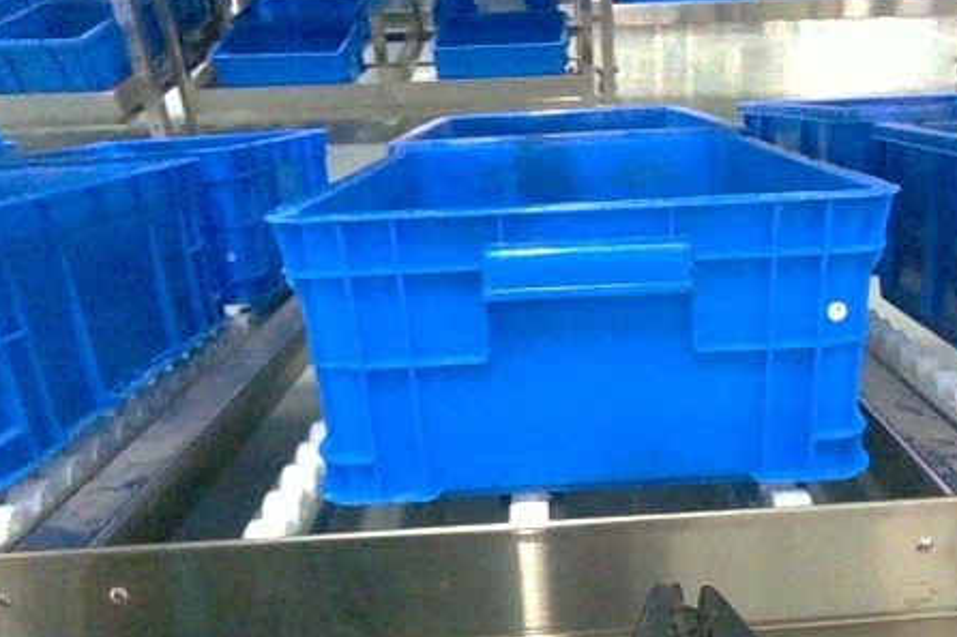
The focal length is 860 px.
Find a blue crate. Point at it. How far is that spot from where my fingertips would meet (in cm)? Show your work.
Where the fingertips would meet: at (668, 629), depth ≈ 10.1 cm
Blue crate: at (591, 309), depth ≈ 44.5 cm
Forward = object depth − fingertip depth = 44.5 − 10.1 = 34.4 cm
Right of the fingertips ≈ -1.0 cm
Down from the fingertips ≈ -8.8 cm
Distance = √(forward² + right² + down²) = √(34.4² + (-1.0)² + (-8.8)²) = 35.5 cm
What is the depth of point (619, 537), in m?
0.425
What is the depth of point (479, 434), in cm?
47.4
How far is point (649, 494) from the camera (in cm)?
50.8
